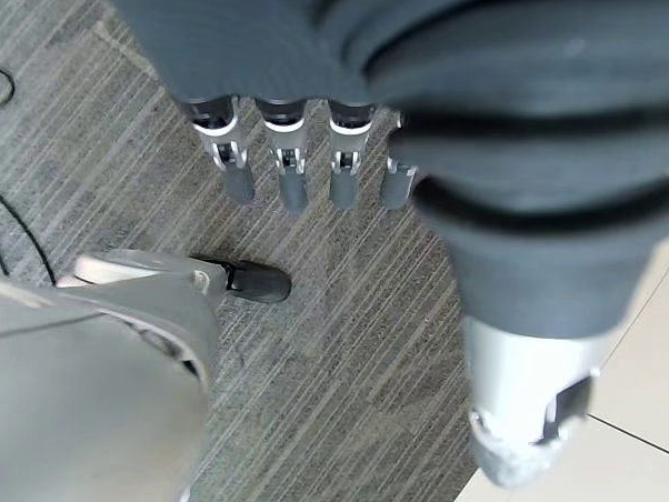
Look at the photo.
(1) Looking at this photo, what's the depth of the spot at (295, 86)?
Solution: 77 millimeters
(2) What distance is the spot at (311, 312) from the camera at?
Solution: 626 millimeters
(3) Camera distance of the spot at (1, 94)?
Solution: 615 millimeters
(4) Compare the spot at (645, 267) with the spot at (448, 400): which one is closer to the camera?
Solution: the spot at (645, 267)
